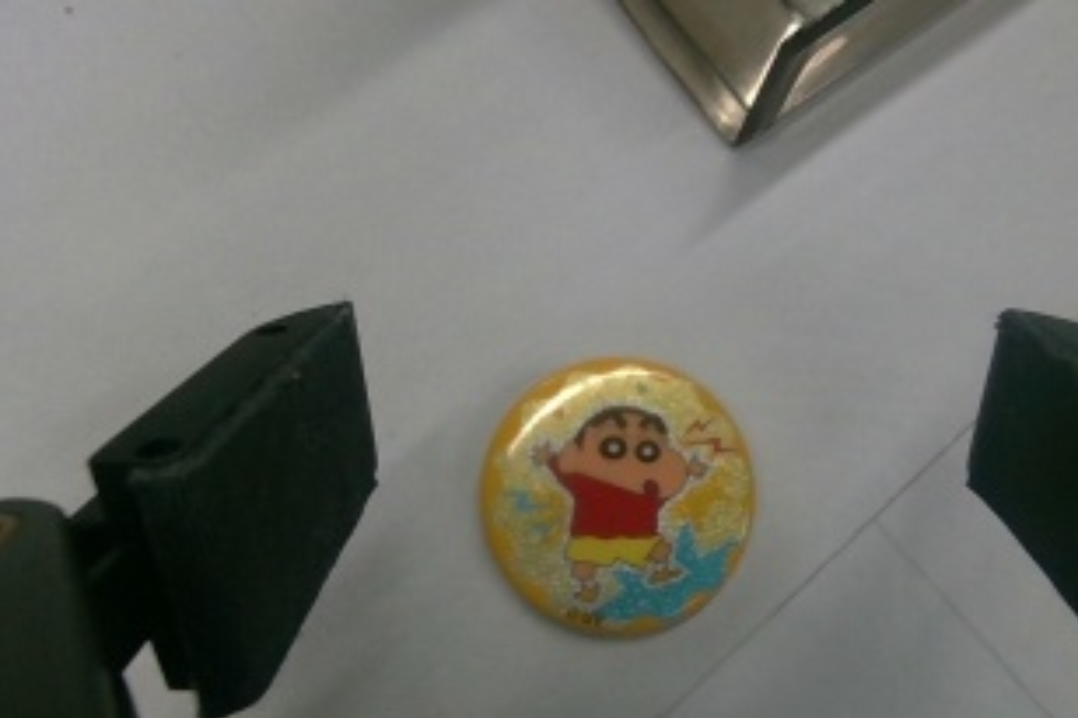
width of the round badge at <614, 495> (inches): 1.6
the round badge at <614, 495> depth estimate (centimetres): 11.9
